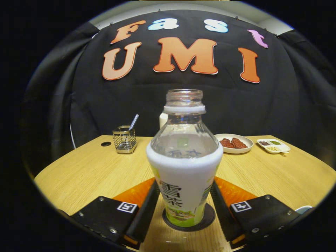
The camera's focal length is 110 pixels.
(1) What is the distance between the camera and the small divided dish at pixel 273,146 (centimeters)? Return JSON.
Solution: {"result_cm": 33.2}
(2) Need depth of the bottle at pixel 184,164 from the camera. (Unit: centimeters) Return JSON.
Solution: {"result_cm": 6.7}
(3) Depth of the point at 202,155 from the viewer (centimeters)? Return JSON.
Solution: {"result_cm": 7.1}
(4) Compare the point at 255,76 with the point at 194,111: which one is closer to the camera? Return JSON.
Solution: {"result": "point at 194,111"}
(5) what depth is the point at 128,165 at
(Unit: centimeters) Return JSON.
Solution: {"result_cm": 30.9}
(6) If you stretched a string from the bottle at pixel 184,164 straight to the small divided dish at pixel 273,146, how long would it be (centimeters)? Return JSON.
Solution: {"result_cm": 51.8}
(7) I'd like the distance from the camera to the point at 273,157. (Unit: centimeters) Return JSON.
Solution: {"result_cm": 26.3}
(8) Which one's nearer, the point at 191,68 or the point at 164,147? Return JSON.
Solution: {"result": "point at 164,147"}
